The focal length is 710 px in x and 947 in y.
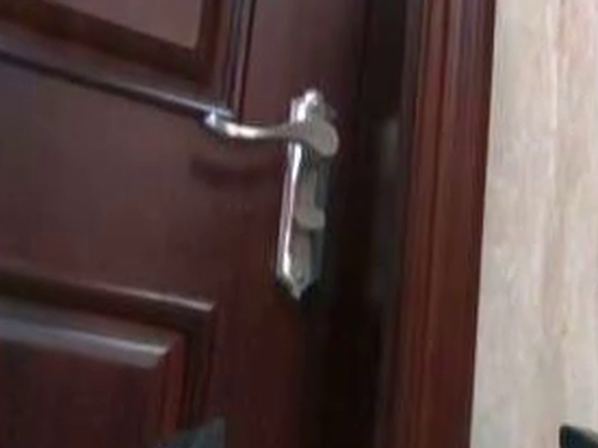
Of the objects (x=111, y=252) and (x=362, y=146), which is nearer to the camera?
(x=111, y=252)

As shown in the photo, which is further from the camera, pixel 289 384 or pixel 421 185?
pixel 289 384

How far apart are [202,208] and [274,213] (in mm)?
65

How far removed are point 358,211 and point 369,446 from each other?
167mm

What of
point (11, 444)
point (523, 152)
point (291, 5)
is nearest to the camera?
point (11, 444)

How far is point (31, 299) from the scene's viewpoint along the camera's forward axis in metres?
0.582

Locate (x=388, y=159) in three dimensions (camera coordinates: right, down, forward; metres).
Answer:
(0.081, -0.043, 0.617)

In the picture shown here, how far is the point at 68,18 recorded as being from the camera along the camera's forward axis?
0.617 meters

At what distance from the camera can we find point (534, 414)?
0.592 meters

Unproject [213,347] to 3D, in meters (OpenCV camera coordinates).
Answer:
(-0.072, 0.080, 0.620)

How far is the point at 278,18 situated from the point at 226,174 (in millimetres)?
127

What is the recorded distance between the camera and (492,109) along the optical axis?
2.020 feet

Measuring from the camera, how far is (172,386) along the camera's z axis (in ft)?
1.989

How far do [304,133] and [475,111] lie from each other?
0.523ft

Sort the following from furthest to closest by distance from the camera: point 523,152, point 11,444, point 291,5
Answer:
point 291,5 > point 523,152 > point 11,444

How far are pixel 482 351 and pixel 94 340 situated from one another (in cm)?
32.2

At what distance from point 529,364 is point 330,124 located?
247 mm

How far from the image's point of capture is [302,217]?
0.646 meters

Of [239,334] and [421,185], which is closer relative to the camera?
[421,185]

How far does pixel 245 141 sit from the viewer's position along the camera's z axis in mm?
649

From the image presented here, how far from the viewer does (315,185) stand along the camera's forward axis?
65.3 cm

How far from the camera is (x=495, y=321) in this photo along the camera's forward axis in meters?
0.592

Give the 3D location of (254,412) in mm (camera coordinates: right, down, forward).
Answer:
(-37, 124, 623)
